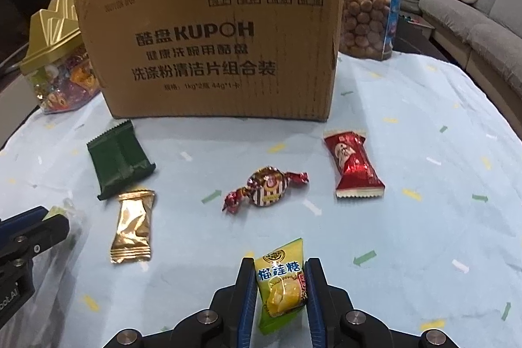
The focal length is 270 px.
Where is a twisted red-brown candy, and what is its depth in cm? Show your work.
Position in the image: (267, 185)
Edges: (254, 173), (271, 203)
Span in the image = sqrt((271 - 254)**2 + (203 - 173)**2) = 34 px
True span ~ 2.3 cm
Distance = focal length * true span / span in the image = 270 * 2.3 / 34 = 18.3 cm
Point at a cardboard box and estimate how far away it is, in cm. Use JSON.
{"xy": [238, 31], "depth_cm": 17.4}
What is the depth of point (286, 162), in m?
0.21
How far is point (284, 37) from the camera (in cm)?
17.6
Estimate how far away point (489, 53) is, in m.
0.72
